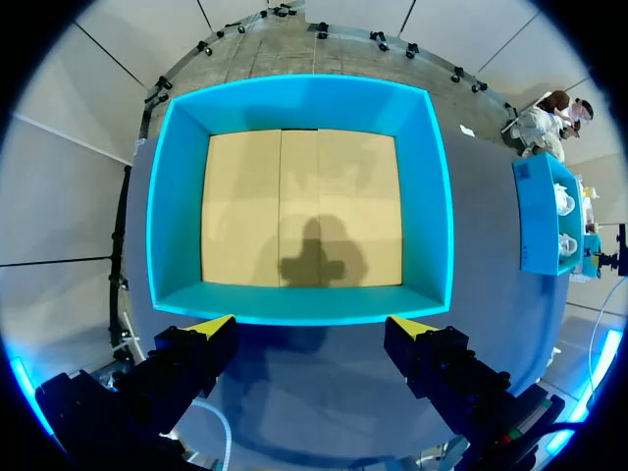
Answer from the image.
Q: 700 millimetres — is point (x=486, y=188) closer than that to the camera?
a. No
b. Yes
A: b
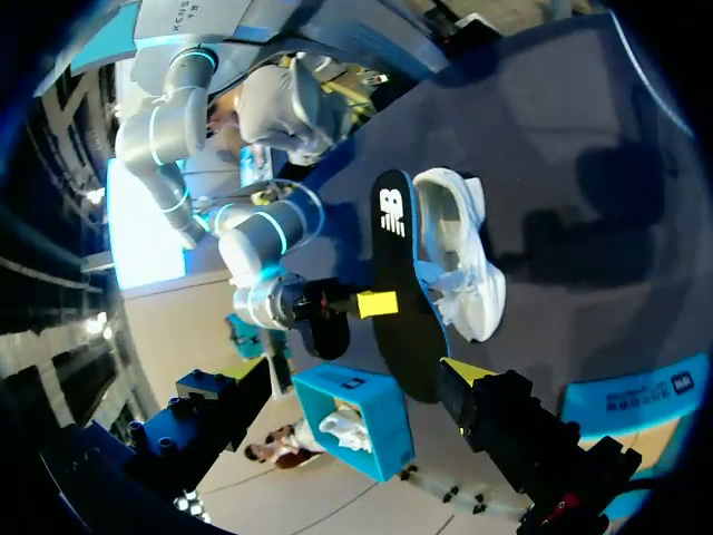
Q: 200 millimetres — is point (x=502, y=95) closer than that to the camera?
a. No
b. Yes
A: a
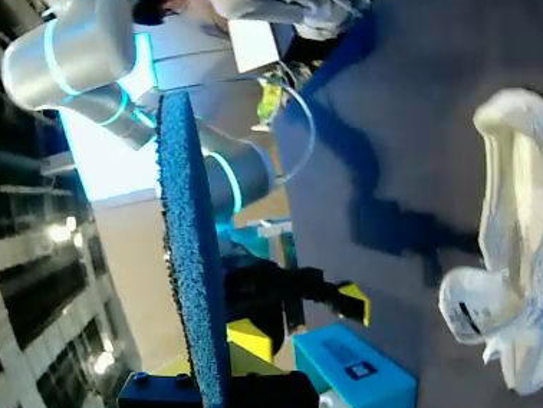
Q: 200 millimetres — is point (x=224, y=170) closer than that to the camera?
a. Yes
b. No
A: b
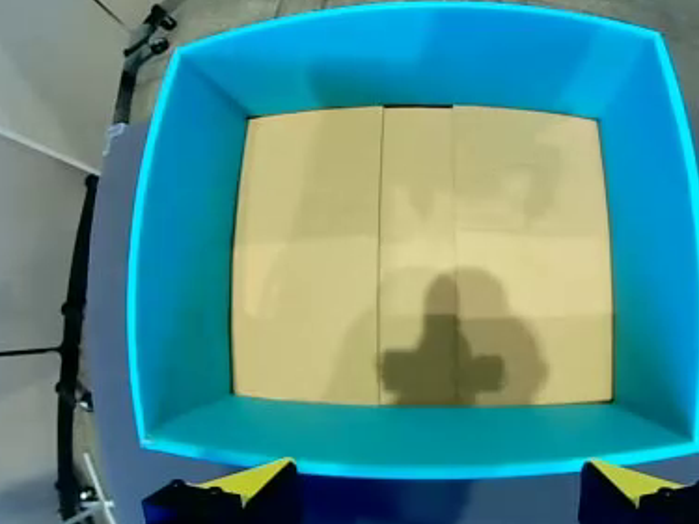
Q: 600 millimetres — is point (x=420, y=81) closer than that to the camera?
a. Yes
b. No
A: a
